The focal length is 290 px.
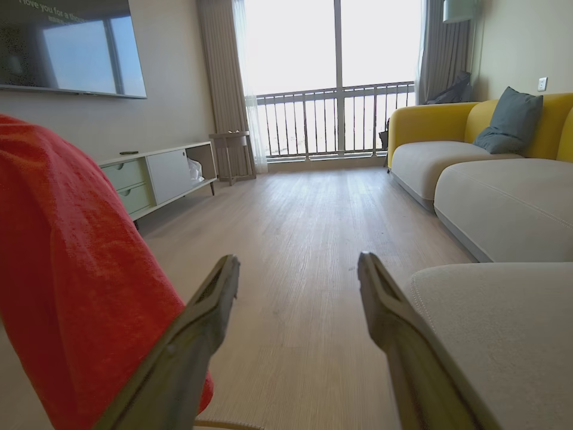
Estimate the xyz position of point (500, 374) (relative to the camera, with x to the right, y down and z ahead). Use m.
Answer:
(0.214, 0.160, 0.285)

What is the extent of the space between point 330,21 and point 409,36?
3.146 ft

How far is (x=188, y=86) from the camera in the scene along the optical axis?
3168 mm

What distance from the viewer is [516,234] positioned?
2.788 feet

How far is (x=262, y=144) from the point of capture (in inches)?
151.25

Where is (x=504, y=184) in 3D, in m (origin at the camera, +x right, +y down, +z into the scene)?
(0.758, -0.104, 0.998)

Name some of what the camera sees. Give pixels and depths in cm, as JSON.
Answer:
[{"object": "grey-blue cushion", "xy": [508, 120], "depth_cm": 163.8}, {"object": "pale wood floor", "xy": [308, 203], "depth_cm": 230.5}, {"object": "wall television", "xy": [51, 47], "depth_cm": 160.2}, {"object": "low white cabinet", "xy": [164, 176], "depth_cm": 203.9}, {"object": "bright balcony door", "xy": [332, 78], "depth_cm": 374.5}]

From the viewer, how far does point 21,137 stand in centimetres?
22.7

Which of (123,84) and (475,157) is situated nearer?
(475,157)

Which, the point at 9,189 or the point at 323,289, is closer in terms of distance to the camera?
the point at 9,189

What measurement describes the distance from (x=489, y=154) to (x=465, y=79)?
188.0cm

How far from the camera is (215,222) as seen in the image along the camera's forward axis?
207.9 centimetres

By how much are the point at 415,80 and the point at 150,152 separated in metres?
3.147

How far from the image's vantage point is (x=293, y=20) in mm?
3655

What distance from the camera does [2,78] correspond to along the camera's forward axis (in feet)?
4.454

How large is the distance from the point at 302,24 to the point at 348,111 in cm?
120.3

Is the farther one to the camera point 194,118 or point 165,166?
point 194,118

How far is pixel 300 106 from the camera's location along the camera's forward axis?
3.862 meters
